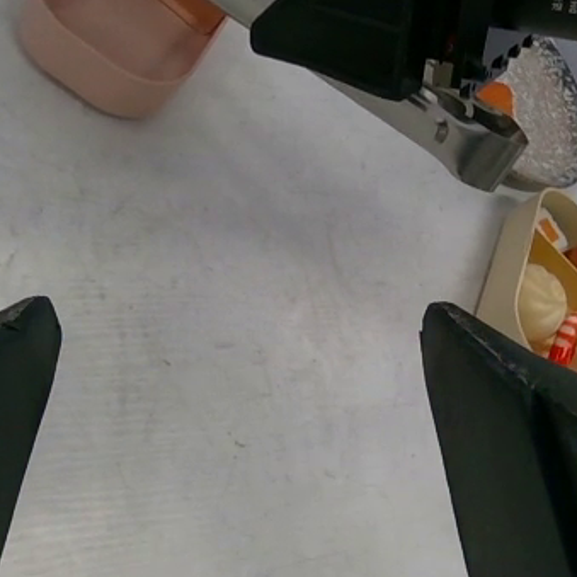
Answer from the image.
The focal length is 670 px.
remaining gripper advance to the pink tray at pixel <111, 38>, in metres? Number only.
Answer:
0.276
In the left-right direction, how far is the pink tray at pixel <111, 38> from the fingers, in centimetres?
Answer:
left 8.8
